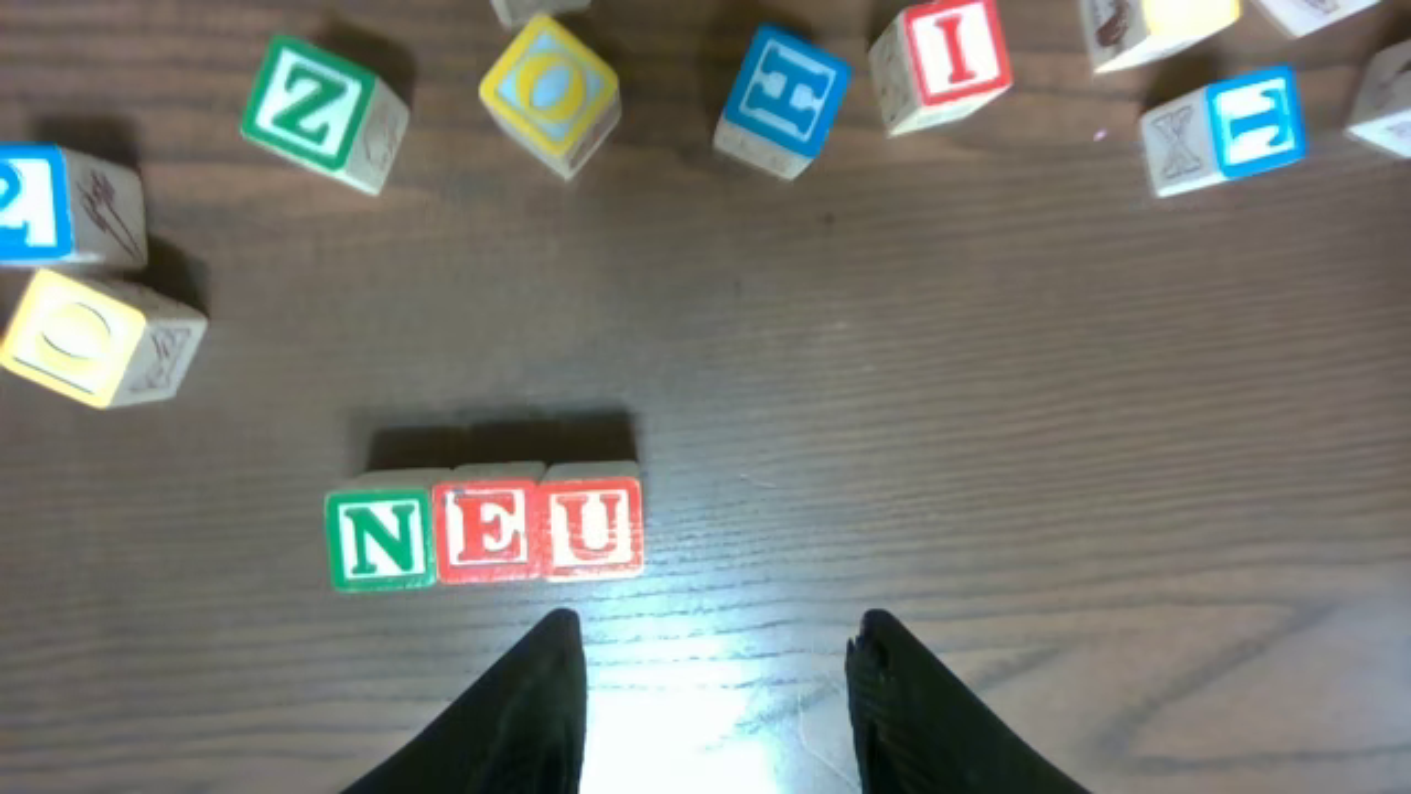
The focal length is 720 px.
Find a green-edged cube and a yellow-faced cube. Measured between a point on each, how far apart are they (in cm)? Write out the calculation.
Green-edged cube: at (380, 506), depth ≈ 20.7 cm
Yellow-faced cube: at (552, 100), depth ≈ 20.2 cm
Offset in the image plane ≈ 12.6 cm
Depth offset = 20.7 - 20.2 = 0.5 cm
Total distance = √(offset in the image plane² + depth offset²) = √(12.6² + 0.5²) = 12.6 cm
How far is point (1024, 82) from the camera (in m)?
0.245
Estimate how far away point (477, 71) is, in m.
0.227
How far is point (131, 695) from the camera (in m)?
0.233
